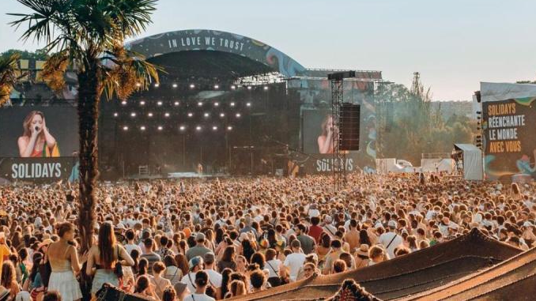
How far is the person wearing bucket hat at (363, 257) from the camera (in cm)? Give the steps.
Edge pixels: (361, 244), (363, 267)
Actual size ~ 26.7 cm
Size in the image = sqrt((363 - 361)**2 + (267 - 244)**2) = 23 px
Focal length ~ 680 px
Distance = focal length * actual size / size in the image = 680 * 26.7 / 23 = 789.4 cm
